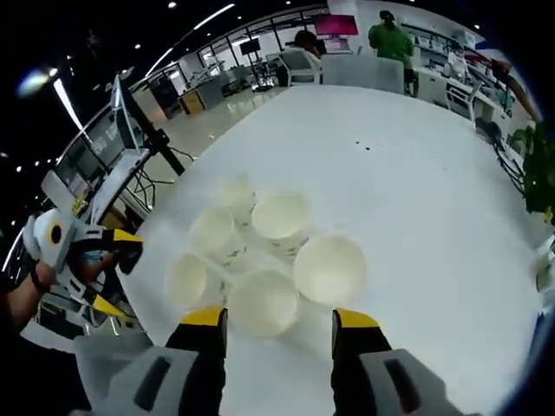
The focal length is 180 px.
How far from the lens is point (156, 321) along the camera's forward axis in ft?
0.83

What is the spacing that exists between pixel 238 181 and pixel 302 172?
14.9 cm

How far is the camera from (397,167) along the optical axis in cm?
31.6

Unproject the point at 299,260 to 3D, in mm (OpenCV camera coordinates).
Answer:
(21, 38, 180)

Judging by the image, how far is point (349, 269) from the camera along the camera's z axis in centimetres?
16.4

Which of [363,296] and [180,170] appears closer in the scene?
[363,296]

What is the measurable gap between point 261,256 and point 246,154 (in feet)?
1.01

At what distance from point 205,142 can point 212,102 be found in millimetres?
2077

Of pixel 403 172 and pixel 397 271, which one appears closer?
pixel 397 271

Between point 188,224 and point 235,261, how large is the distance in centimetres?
18.2

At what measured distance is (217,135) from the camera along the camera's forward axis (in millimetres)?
2253

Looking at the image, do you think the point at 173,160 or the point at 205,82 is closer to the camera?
the point at 173,160

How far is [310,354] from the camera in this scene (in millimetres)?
185

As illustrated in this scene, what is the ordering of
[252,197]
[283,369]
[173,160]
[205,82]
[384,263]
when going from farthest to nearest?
[205,82] → [173,160] → [252,197] → [384,263] → [283,369]

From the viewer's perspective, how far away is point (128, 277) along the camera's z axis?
334mm

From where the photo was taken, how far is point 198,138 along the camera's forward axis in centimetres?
244.4

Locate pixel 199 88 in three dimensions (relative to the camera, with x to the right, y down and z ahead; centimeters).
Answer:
(-176.2, -298.0, 291.5)

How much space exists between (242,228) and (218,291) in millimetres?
137

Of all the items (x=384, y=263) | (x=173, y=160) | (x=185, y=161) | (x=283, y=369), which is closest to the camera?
(x=283, y=369)

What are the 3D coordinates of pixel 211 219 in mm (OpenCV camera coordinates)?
(-98, -5, 252)

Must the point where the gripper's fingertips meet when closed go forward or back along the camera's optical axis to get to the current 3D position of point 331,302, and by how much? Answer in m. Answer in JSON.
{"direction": "forward", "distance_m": 0.022}

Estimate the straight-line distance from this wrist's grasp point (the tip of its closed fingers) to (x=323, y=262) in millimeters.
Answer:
62

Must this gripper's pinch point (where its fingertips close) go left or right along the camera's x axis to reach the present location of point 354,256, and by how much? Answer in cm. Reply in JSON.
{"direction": "right", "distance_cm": 6.4}

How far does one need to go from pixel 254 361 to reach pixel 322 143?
1.546 feet

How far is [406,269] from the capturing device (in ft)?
0.69

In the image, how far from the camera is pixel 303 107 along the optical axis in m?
0.59

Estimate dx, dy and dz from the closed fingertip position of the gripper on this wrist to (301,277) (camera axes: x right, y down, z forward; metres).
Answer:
(0.011, -0.002, 0.043)
